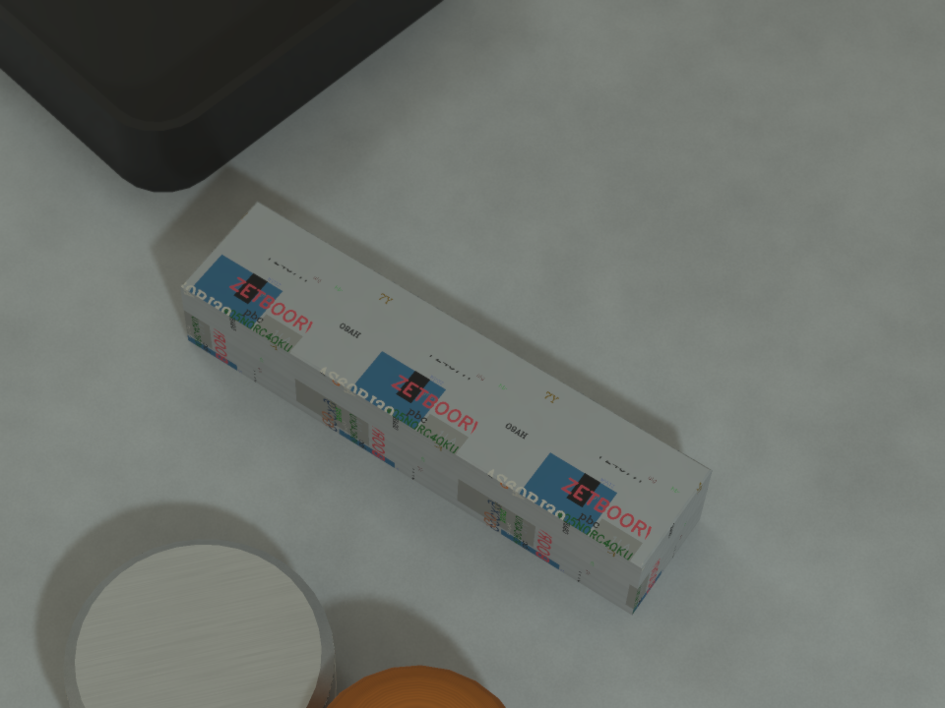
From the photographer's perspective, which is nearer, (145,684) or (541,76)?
(145,684)

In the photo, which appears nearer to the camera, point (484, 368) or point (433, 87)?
point (484, 368)

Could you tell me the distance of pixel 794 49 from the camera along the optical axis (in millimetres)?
892

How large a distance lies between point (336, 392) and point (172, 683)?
0.12 metres

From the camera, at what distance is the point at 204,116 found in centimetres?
82.2

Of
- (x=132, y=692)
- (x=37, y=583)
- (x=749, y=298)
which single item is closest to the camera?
(x=132, y=692)

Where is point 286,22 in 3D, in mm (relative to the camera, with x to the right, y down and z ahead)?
(-72, -129, 888)

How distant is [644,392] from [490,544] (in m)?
0.08

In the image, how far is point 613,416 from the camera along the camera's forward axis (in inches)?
29.94

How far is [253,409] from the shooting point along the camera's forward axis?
0.80 m

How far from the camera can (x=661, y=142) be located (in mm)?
867

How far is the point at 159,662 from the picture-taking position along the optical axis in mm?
712

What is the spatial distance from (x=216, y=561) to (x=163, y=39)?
0.24m

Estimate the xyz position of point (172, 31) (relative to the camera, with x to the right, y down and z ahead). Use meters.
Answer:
(-0.116, -0.125, 0.883)

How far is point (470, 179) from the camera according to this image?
33.66 inches

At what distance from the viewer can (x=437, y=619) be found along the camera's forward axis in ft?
2.50

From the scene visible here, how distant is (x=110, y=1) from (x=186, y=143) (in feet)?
0.32
